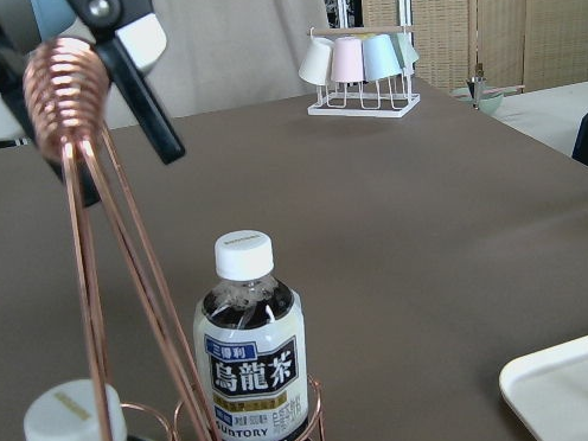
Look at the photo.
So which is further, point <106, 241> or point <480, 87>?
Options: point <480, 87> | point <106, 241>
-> point <480, 87>
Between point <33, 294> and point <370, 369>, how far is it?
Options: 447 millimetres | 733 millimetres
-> 447 millimetres
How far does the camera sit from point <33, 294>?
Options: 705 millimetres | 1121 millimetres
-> 705 millimetres
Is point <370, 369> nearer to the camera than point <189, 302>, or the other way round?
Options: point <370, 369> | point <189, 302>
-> point <370, 369>
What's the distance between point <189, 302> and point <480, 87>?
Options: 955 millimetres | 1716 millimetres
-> 955 millimetres
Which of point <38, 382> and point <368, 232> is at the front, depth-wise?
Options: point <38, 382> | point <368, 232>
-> point <38, 382>
